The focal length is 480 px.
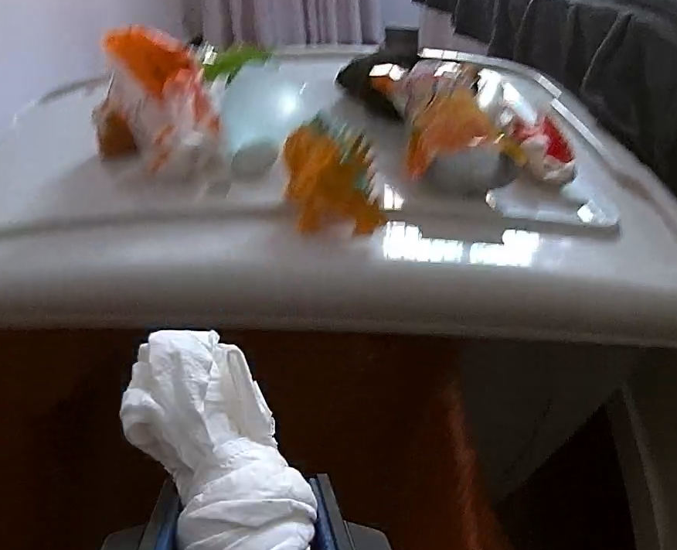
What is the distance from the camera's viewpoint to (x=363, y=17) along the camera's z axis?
1.95m

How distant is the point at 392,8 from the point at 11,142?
205.1 centimetres

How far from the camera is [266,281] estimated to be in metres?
0.21

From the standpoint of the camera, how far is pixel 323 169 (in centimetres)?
21.0

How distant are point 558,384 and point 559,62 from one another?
41.9cm

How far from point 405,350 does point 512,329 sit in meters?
0.06

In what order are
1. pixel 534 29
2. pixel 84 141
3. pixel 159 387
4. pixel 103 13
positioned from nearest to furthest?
1. pixel 159 387
2. pixel 84 141
3. pixel 534 29
4. pixel 103 13

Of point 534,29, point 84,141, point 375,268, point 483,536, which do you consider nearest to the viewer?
point 483,536

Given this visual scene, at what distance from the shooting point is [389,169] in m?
0.30

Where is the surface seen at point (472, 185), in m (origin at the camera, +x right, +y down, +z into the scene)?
(0.078, -0.053, 0.264)

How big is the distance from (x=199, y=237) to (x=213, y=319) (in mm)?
50

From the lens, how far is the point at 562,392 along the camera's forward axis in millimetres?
297

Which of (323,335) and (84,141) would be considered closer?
(323,335)

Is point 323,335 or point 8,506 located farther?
point 8,506

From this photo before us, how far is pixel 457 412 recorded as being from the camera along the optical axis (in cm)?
21.3

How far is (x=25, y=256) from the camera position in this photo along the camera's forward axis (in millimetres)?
231

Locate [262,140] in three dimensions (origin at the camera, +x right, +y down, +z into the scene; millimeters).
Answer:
(-45, -87, 293)

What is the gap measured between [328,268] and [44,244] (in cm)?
17.1

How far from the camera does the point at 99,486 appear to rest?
0.34 m

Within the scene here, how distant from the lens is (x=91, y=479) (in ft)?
1.11

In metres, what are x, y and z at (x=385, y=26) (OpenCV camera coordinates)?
(0.269, -1.197, 2.056)

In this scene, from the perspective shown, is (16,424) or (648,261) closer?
(648,261)

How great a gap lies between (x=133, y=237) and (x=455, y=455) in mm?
197
